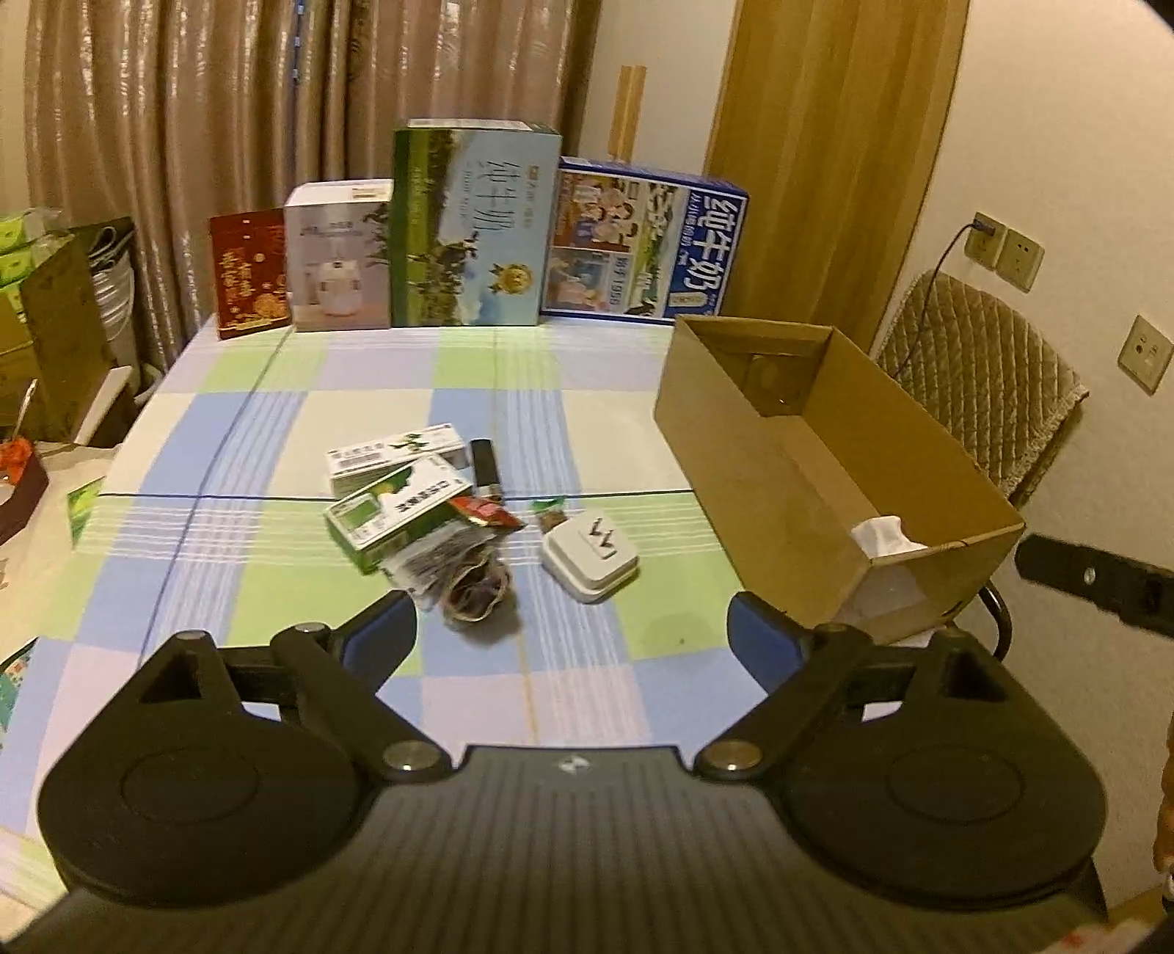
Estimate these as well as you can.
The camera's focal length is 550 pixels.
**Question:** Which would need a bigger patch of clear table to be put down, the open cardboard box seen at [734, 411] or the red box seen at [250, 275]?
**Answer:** the open cardboard box

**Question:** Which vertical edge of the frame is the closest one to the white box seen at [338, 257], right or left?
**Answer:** left

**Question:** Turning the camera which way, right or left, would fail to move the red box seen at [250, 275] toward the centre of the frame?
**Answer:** right

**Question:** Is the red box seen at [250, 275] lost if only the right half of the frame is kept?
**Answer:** yes

